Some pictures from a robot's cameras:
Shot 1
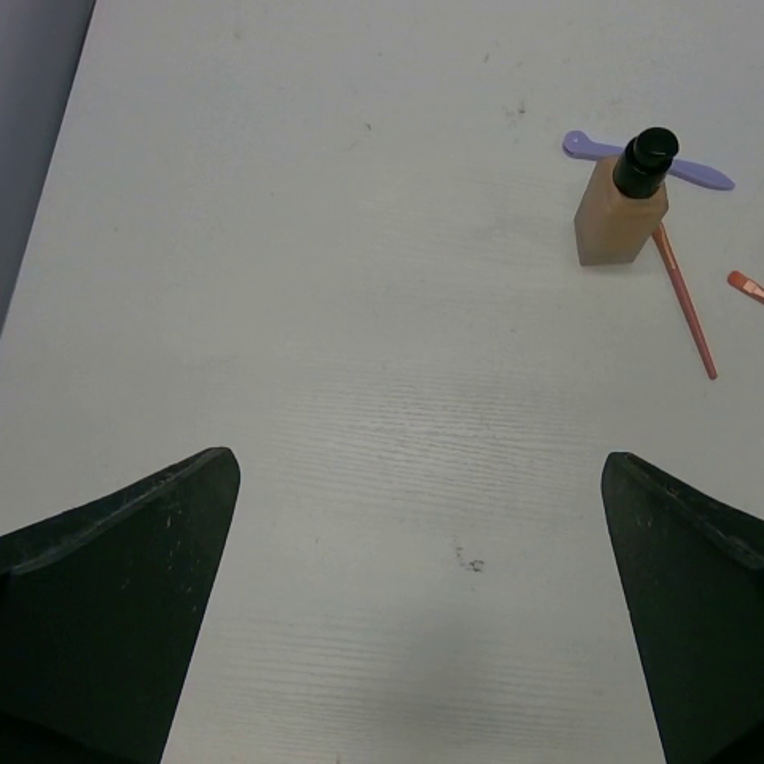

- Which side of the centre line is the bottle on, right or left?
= right
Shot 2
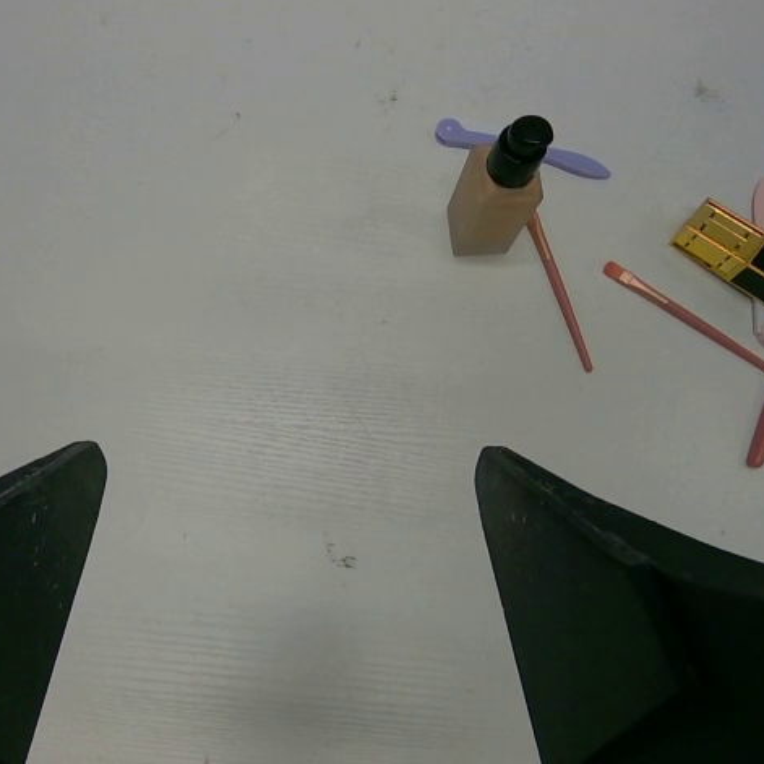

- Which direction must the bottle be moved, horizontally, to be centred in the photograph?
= left
